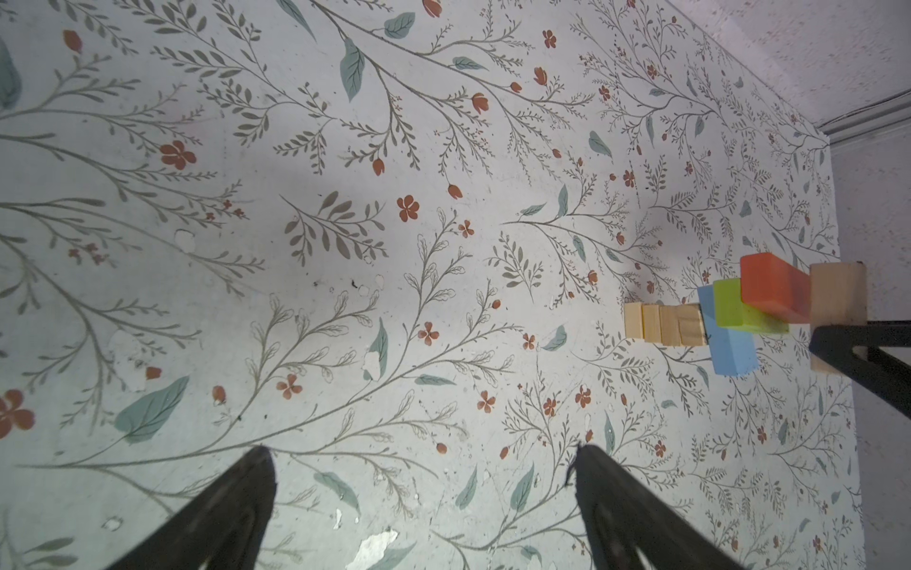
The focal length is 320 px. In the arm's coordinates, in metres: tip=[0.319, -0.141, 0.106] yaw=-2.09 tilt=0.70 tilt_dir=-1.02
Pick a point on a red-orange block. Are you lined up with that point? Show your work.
Red-orange block: at (773, 289)
Where the gripper would land, going straight down: (359, 397)
Gap right in the image ≈ 0.228 m
Gap up in the image ≈ 0.059 m
Image right, in the arm's axes = (cos(yaw), sin(yaw)) = (cos(-2.09), sin(-2.09)) = (-0.496, -0.868)
Image up, in the arm's axes = (-sin(yaw), cos(yaw)) = (0.868, -0.496)
Move = gap right × image right + gap up × image up = 0.228 × (-0.496, -0.868) + 0.059 × (0.868, -0.496) = (-0.062, -0.227) m
Goal = tip + move = (0.319, -0.141) + (-0.062, -0.227) = (0.257, -0.368) m
Length of the move = √((-0.062)² + (-0.227)²) = 0.235 m
Lined up (within 0.02 m)? 0.235 ≥ 0.02, so no
